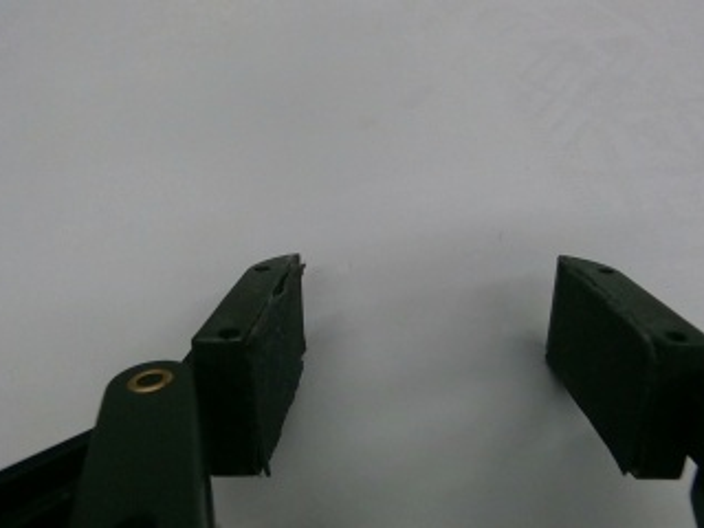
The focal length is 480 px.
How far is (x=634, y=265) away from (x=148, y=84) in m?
0.176

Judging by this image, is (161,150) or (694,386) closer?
(694,386)

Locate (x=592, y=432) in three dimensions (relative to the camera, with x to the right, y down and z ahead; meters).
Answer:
(0.057, 0.040, 0.109)

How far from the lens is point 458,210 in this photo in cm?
14.2

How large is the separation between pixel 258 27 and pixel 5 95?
96mm

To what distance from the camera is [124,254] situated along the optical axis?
145 mm

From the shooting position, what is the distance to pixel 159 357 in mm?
129

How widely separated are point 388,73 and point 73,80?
0.387ft

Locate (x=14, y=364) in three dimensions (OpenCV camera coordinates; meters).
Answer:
(-0.089, 0.026, 0.131)

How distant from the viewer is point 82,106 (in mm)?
177

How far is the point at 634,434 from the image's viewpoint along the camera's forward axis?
0.069m

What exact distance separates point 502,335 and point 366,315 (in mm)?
36

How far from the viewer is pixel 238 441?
70 millimetres

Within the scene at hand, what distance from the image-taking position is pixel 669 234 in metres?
0.133

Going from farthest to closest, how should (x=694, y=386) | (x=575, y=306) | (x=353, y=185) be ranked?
1. (x=353, y=185)
2. (x=575, y=306)
3. (x=694, y=386)

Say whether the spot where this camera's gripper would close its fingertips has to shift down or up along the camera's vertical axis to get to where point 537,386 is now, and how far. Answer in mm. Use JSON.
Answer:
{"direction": "down", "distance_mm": 23}

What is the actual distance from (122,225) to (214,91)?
0.199 ft

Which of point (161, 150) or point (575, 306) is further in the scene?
point (161, 150)

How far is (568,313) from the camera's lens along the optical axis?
3.50 inches

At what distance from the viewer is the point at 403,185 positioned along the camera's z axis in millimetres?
148

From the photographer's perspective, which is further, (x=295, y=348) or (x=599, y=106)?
(x=599, y=106)

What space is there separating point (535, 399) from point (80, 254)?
0.134 metres

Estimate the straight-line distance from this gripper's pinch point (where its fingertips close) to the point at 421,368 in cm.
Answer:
2.1

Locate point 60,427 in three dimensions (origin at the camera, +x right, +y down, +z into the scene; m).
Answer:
(-0.072, 0.041, 0.122)

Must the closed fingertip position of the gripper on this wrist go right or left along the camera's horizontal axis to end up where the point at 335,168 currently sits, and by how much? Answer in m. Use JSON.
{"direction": "left", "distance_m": 0.022}

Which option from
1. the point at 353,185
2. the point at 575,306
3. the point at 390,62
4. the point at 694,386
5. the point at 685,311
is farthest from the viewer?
the point at 390,62

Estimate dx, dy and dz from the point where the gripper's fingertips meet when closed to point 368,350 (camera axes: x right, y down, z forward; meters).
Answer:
(-0.012, 0.015, 0.012)
